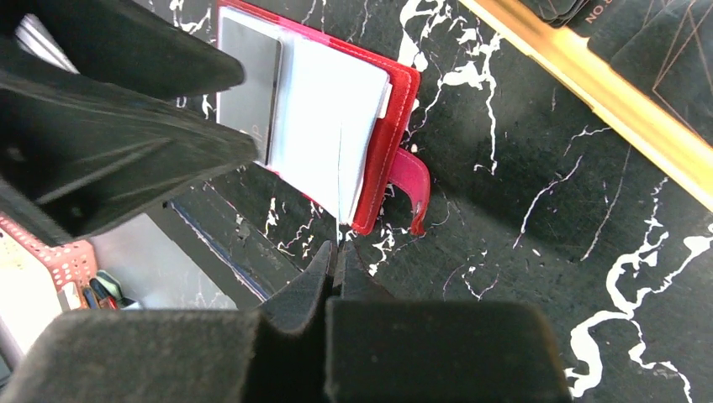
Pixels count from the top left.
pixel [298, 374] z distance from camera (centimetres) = 5.5
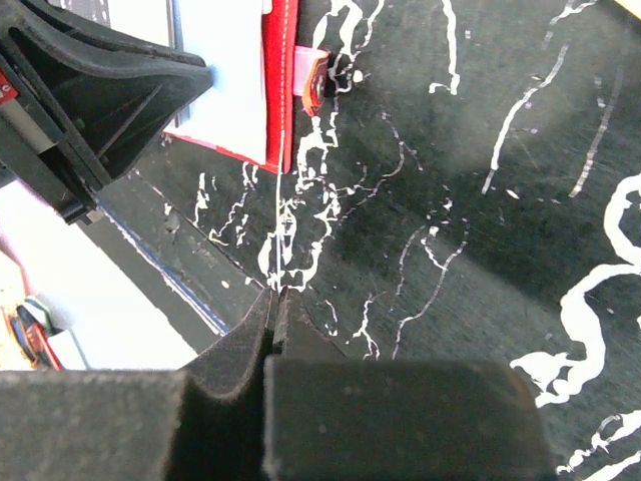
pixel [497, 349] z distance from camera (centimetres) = 18.8
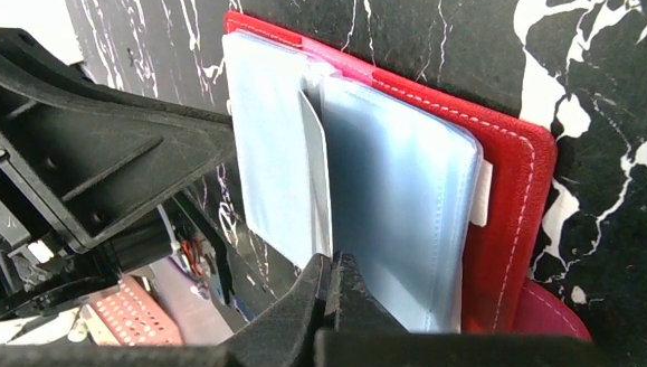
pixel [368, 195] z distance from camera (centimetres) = 15.1
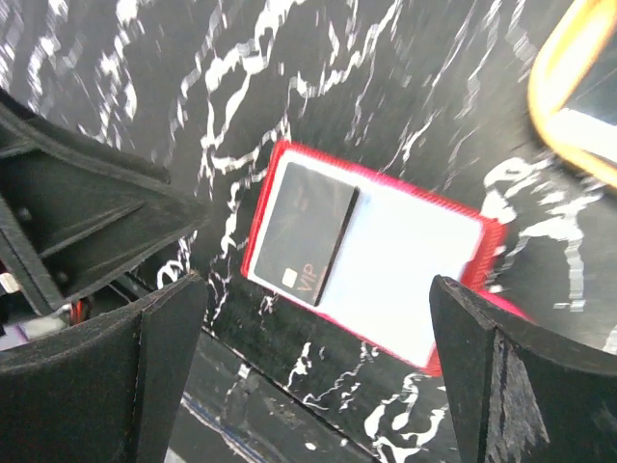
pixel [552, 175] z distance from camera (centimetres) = 21.9
